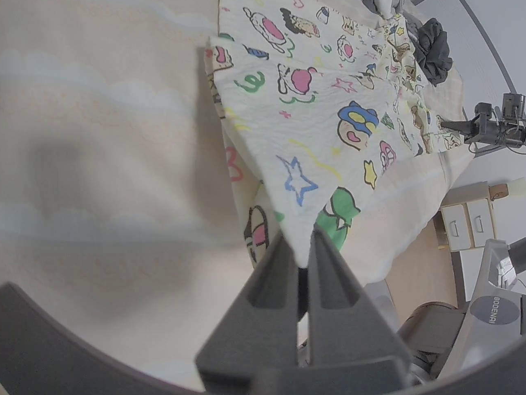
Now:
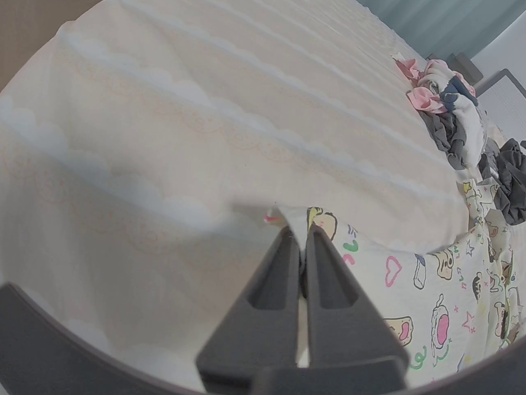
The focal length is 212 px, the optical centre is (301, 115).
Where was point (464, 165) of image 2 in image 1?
[377, 10]
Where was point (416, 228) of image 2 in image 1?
out of view
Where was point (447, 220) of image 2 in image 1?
[350, 13]
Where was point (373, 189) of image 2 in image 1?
out of view
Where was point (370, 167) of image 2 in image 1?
out of view
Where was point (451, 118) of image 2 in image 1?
out of view
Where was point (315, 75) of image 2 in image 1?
out of view
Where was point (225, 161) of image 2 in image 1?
out of view
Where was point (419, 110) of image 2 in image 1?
out of view
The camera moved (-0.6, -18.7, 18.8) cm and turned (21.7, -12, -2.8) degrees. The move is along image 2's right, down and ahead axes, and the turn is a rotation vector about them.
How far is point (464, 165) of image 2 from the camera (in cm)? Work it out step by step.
Same point in image 1: (377, 10)
Lens distortion: too large to triangulate
Depth ≈ 41.0 cm
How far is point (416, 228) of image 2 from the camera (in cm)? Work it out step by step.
Same point in image 1: out of view, so can't triangulate
Depth ≈ 19.1 cm
